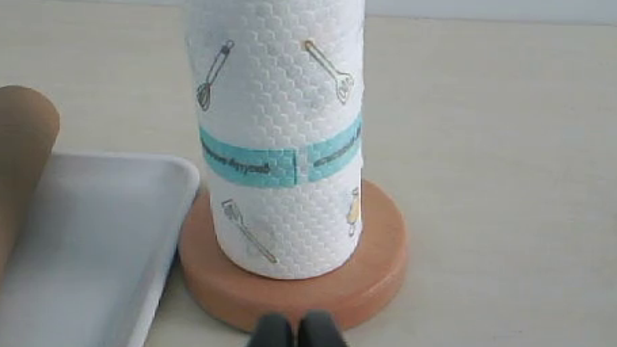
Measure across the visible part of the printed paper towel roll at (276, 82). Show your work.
True size ≈ 6.9 cm
Edge pixels: (195, 82), (362, 82)
Size in the image = 362 - 195 = 167 px
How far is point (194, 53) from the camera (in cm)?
26.2
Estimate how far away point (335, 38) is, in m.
0.249
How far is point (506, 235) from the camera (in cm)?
39.5
